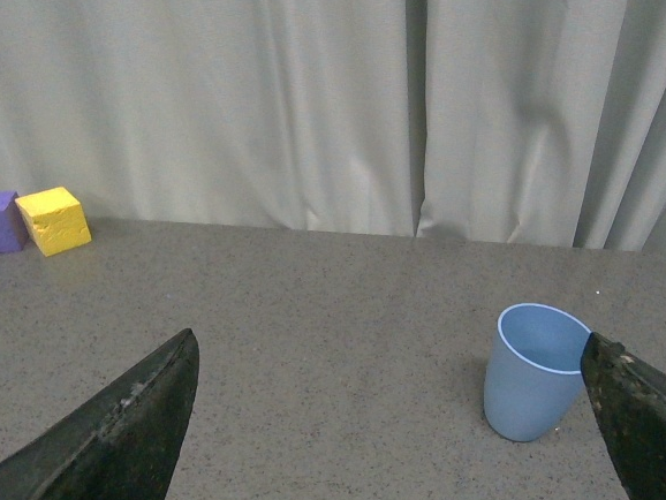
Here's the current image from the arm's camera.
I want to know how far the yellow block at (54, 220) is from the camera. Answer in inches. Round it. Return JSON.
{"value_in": 24}

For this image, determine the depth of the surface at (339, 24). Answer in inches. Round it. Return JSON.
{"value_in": 21}

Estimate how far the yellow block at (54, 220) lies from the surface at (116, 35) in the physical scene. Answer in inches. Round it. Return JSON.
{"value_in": 10}

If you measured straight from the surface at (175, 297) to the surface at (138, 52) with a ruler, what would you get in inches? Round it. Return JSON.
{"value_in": 12}

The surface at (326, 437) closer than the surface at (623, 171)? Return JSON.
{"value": true}

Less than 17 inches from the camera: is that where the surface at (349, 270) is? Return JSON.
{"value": false}

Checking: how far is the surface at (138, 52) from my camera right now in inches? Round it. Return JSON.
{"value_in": 22}

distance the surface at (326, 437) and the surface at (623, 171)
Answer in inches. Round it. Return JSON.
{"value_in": 21}

